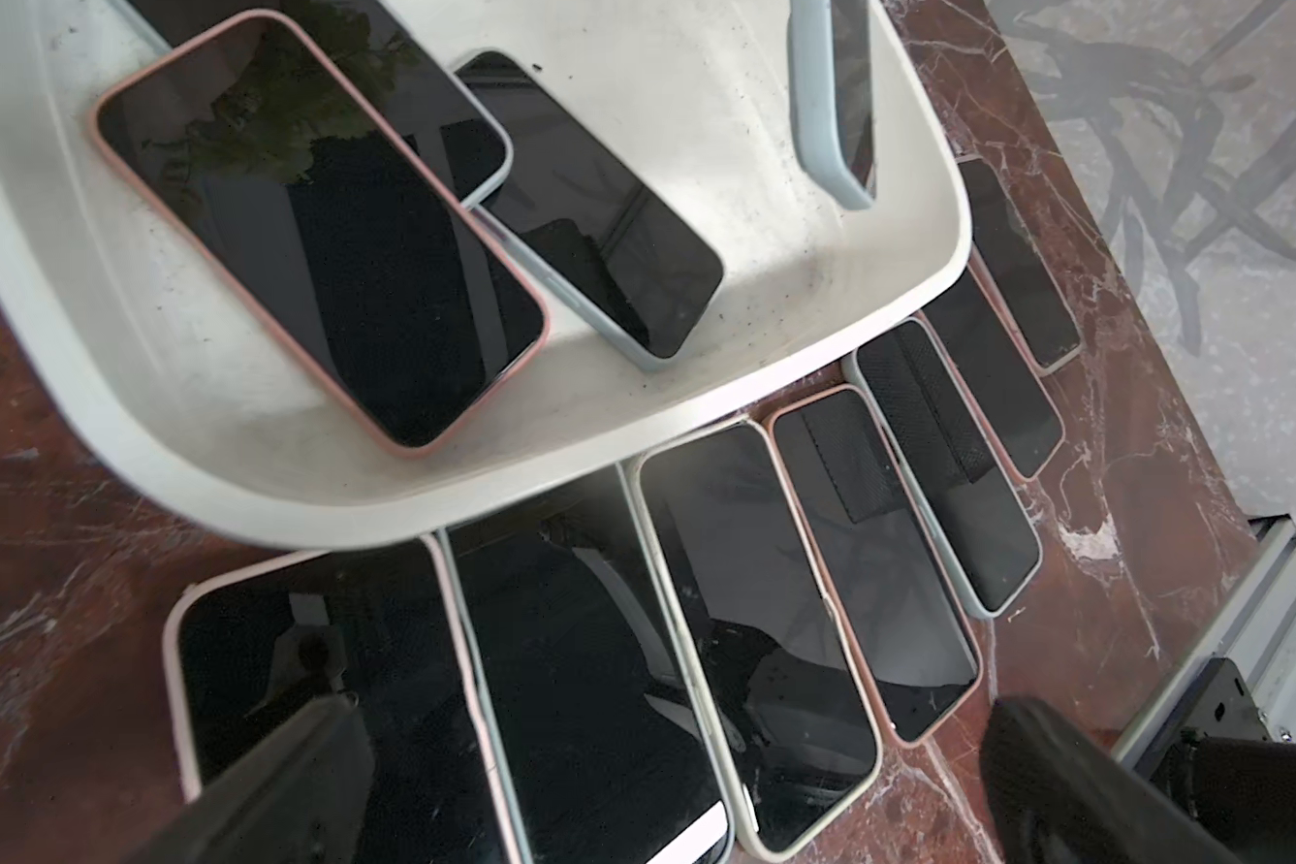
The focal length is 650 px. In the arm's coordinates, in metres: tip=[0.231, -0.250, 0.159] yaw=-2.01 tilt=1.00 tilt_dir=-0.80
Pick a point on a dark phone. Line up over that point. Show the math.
Dark phone: at (570, 202)
Going straight down, the gripper lands at: (459, 706)
Gap right in the picture: about 0.021 m
Gap up in the picture: about 0.186 m
Picture right, in the arm's axes = (cos(yaw), sin(yaw)) = (cos(-2.01), sin(-2.01)) = (-0.425, -0.905)
Picture up, in the arm's axes = (-sin(yaw), cos(yaw)) = (0.905, -0.425)
Move = gap right * picture right + gap up * picture up = 0.021 * (-0.425, -0.905) + 0.186 * (0.905, -0.425) = (0.159, -0.098) m
Target = tip + move = (0.231, -0.250) + (0.159, -0.098) = (0.390, -0.348) m
Length of the move = sqrt(0.159^2 + (-0.098)^2) = 0.187 m
Lined up before the move (within 0.02 m)? 0.187 >= 0.02, so no
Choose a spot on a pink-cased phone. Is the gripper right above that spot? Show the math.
Pink-cased phone: at (117, 165)
Going straight down, the gripper lands at: (459, 706)
Gap right in the picture: about -0.128 m
Gap up in the picture: about 0.144 m
Picture right, in the arm's axes = (cos(yaw), sin(yaw)) = (cos(-2.01), sin(-2.01)) = (-0.425, -0.905)
Picture up, in the arm's axes = (-sin(yaw), cos(yaw)) = (0.905, -0.425)
Move = gap right * picture right + gap up * picture up = -0.128 * (-0.425, -0.905) + 0.144 * (0.905, -0.425) = (0.185, 0.055) m
Target = tip + move = (0.231, -0.250) + (0.185, 0.055) = (0.416, -0.195) m
Length of the move = sqrt(0.185^2 + 0.055^2) = 0.193 m
Lined up (within 0.02 m)? 0.193 >= 0.02, so no
